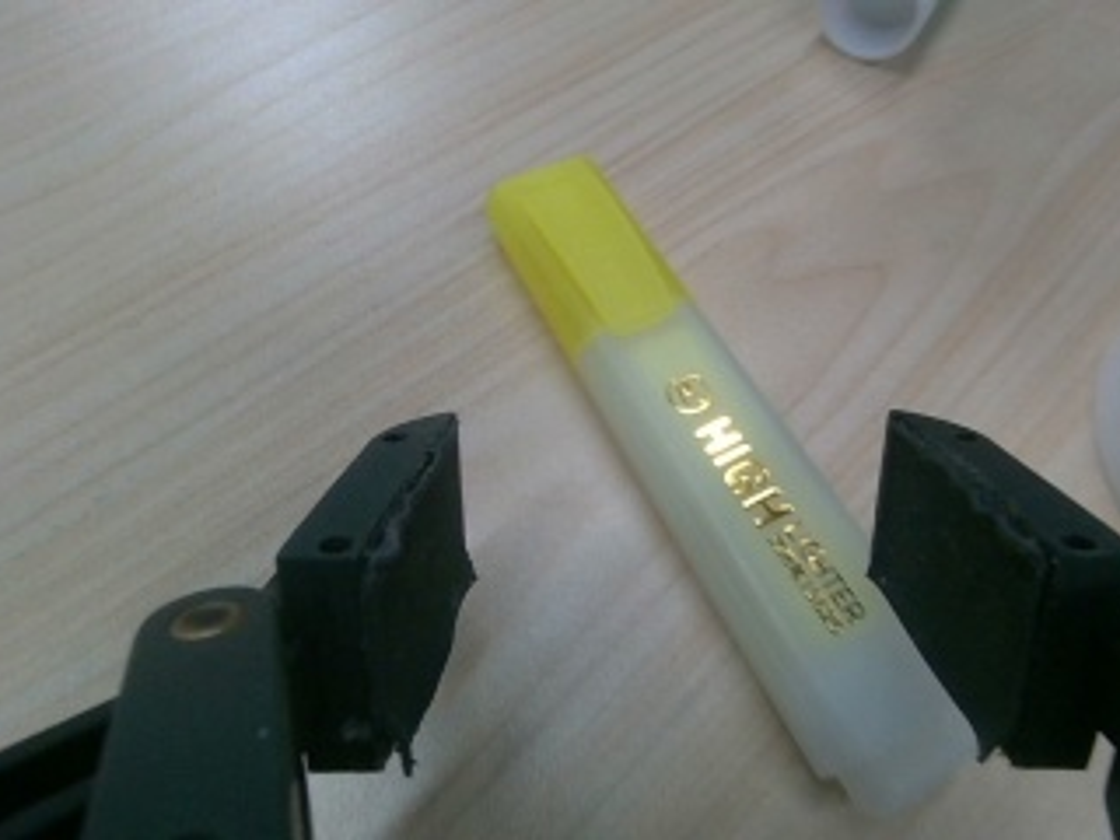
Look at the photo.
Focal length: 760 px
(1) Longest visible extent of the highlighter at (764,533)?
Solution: approximately 0.122 m
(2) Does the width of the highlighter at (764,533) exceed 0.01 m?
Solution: yes
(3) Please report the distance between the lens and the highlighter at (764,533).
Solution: approximately 0.114 m
